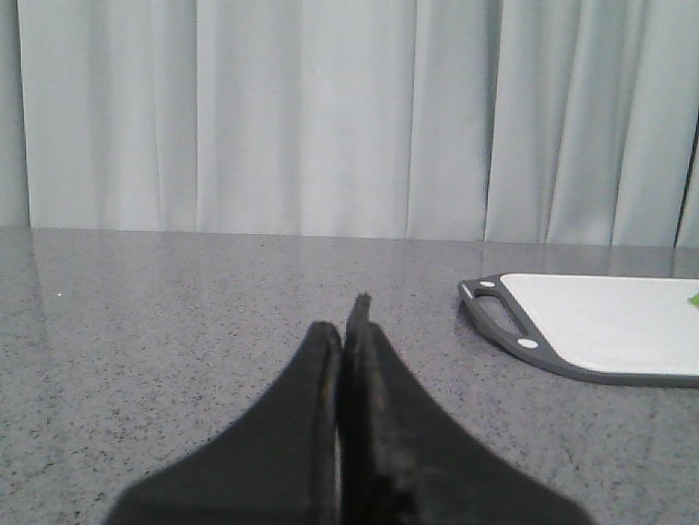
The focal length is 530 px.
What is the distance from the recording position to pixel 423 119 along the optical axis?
0.745m

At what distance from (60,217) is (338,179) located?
41.3cm

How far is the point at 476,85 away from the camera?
0.737 metres

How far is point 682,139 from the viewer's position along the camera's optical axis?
751 millimetres

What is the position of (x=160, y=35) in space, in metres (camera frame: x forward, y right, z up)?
(0.719, -0.254, 0.269)

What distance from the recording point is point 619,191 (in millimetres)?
778

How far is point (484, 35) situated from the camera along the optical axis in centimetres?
72.1

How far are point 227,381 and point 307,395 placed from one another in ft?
1.002

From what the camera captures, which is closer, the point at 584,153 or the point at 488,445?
the point at 488,445

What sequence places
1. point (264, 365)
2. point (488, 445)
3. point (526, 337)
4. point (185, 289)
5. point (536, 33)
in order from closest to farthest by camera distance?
point (488, 445)
point (264, 365)
point (526, 337)
point (185, 289)
point (536, 33)

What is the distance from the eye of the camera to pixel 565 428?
326 mm

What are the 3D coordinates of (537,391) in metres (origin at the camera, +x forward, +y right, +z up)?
(0.368, 0.128, -0.104)

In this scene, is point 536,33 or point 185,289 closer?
point 185,289

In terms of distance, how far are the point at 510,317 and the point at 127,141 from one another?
1.875ft

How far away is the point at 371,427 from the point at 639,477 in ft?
0.875

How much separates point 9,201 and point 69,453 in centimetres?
62.3

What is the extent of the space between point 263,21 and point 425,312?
452mm

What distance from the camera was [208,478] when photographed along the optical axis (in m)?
0.061

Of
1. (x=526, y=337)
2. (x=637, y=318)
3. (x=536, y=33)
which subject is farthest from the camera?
(x=536, y=33)

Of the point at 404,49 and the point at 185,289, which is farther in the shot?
the point at 404,49

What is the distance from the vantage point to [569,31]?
28.44 inches

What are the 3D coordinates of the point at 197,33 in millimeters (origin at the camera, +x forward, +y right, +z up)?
(717, -204, 272)

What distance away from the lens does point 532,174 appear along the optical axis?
0.766m
